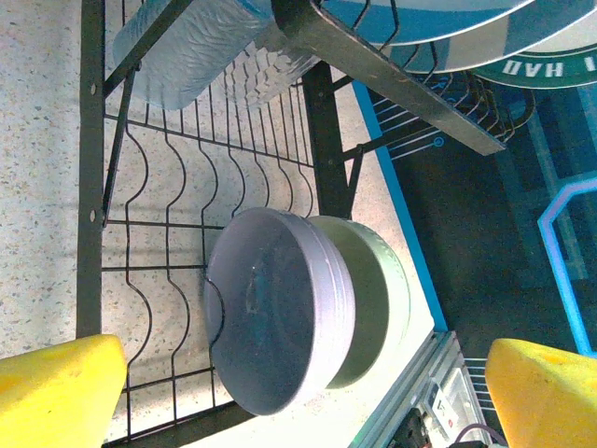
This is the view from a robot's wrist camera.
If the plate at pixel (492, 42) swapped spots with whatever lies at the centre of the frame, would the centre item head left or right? Right.
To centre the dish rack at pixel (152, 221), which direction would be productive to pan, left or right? Left.
